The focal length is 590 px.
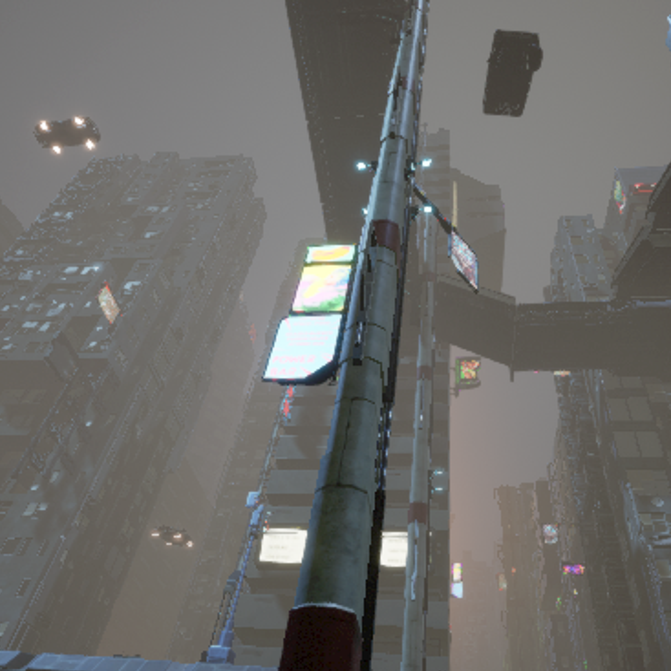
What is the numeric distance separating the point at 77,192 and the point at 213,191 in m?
17.0

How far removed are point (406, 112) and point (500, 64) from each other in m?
11.0

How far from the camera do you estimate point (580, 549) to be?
44.6 metres

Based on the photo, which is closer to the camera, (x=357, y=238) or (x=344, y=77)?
(x=344, y=77)

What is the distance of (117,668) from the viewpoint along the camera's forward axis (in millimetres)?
19633

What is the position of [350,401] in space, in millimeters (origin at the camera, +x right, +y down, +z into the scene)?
(248, 1103, 9353)

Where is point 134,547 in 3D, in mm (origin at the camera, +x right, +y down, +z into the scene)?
(-18545, 19799, 52854)

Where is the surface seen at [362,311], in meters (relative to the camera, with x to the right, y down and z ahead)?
(0.51, -0.36, 10.52)

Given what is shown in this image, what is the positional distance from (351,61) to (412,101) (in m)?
15.5

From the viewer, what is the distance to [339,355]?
11.3 m

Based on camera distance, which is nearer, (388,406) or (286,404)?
(388,406)

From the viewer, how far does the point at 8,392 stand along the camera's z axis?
54.6 m

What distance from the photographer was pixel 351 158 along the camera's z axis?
1418 inches

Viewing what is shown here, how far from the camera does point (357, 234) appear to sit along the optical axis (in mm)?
39179

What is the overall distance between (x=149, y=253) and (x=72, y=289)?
9.68 m

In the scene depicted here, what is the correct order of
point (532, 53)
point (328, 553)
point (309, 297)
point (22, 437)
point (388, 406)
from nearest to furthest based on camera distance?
point (328, 553) → point (388, 406) → point (309, 297) → point (532, 53) → point (22, 437)

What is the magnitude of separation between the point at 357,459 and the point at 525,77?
23.8 meters

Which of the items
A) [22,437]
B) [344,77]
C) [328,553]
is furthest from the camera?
[22,437]

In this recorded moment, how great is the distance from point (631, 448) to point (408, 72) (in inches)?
1081

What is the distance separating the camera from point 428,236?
139ft

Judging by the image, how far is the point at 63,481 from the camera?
45.0 meters

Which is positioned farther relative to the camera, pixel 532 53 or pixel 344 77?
pixel 344 77

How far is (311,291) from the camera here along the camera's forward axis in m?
13.1
